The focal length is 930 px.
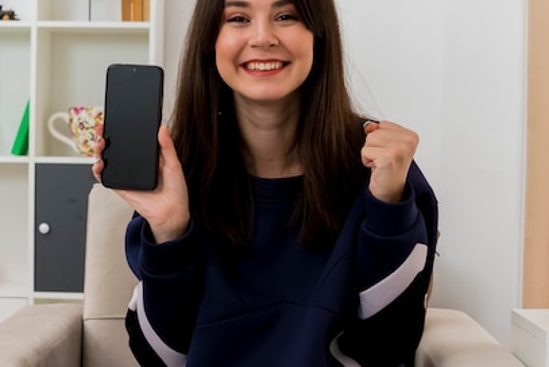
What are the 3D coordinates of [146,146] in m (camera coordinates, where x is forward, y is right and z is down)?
(1.31, -0.18, -0.05)

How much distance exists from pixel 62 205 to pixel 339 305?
55.6 inches

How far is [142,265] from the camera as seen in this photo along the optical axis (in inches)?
52.5

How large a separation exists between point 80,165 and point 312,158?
1.29 m

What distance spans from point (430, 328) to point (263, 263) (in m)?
0.45

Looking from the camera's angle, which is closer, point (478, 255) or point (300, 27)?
point (300, 27)

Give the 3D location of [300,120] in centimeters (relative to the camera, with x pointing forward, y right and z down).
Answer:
(148, 4, -10)

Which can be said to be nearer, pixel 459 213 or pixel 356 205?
pixel 356 205

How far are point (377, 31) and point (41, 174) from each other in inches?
40.3

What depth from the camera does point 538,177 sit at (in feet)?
7.91

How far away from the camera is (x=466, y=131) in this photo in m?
2.57

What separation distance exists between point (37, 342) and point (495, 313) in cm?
143

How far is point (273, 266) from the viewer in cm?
138

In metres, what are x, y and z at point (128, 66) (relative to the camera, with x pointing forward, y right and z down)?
(1.31, -0.20, -0.16)

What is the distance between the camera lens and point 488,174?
254 centimetres

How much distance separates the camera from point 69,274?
2.54m

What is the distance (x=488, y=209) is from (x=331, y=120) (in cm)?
124

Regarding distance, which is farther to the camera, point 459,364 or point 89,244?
point 89,244

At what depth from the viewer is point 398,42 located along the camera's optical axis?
8.76 ft

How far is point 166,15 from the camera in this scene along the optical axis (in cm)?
272

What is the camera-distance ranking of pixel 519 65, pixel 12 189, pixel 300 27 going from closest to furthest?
pixel 300 27 → pixel 519 65 → pixel 12 189

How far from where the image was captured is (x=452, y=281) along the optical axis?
260 centimetres

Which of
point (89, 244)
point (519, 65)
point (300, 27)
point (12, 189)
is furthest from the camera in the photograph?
point (12, 189)
